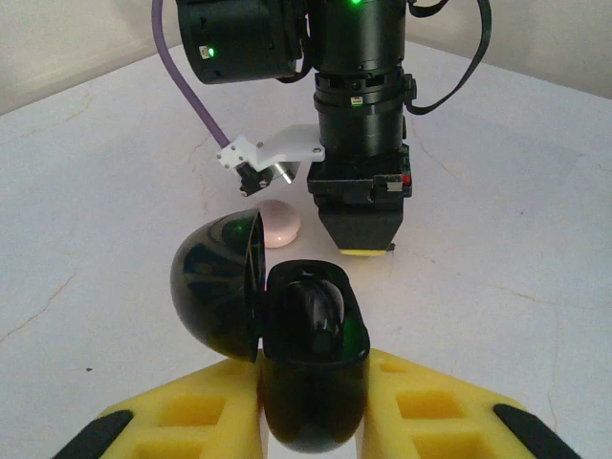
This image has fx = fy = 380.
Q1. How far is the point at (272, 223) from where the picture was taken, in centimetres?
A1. Maybe 32 cm.

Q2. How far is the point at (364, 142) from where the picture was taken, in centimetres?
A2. Maybe 24 cm.

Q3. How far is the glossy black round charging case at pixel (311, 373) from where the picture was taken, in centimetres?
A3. Maybe 6 cm.

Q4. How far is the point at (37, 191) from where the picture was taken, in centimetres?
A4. Maybe 36 cm.

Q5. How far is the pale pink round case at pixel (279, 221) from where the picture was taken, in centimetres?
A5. Maybe 32 cm.

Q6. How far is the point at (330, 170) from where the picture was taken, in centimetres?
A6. Maybe 24 cm.

